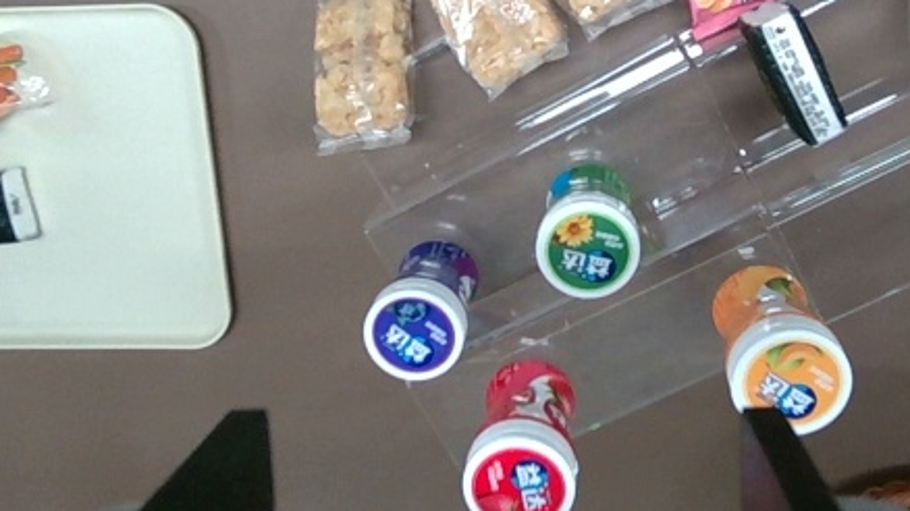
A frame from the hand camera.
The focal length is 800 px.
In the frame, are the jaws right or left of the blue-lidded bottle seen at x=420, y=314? Right
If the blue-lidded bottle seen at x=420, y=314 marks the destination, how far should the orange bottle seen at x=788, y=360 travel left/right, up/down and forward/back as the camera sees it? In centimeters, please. Left 17.9cm / up 0.7cm / forward 6.7cm
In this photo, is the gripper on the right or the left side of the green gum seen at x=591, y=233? Left
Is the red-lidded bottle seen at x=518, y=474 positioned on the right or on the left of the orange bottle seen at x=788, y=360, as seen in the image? Left
